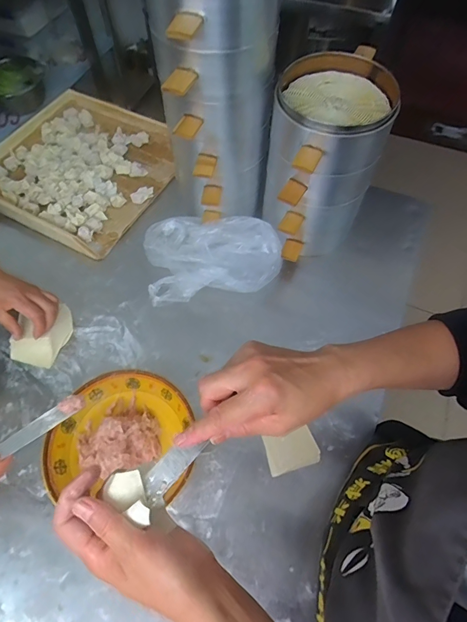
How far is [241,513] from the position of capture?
536mm

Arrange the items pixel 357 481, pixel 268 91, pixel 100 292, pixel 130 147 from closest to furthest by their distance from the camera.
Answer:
pixel 357 481, pixel 268 91, pixel 100 292, pixel 130 147

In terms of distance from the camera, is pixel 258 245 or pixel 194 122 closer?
pixel 194 122

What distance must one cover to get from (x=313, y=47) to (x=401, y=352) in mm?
1475

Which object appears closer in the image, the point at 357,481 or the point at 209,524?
the point at 357,481

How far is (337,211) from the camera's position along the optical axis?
66.3 centimetres

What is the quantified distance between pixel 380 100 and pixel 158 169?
0.471m

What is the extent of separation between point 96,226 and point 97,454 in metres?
0.431

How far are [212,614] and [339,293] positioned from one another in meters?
0.654

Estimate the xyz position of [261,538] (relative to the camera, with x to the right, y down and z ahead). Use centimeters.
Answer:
(3.8, 31.2, 52.2)

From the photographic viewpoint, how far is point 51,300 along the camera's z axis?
0.626 metres

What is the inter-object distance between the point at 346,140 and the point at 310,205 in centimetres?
11.7

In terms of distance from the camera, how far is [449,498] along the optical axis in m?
0.246

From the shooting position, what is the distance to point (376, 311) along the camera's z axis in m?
0.830

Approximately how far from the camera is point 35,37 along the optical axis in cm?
156.2

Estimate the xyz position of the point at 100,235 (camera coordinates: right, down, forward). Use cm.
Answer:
(-26.2, -14.8, 74.8)

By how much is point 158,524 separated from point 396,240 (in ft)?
2.244

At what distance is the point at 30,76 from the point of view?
1441mm

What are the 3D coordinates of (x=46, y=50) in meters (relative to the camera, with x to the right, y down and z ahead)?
(-0.788, -1.101, 1.609)

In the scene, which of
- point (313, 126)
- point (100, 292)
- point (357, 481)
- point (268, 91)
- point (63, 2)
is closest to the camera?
point (357, 481)

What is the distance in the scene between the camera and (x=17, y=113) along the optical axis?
151.5 cm

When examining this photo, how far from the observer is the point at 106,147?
84.3 centimetres

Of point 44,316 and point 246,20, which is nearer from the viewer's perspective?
point 246,20
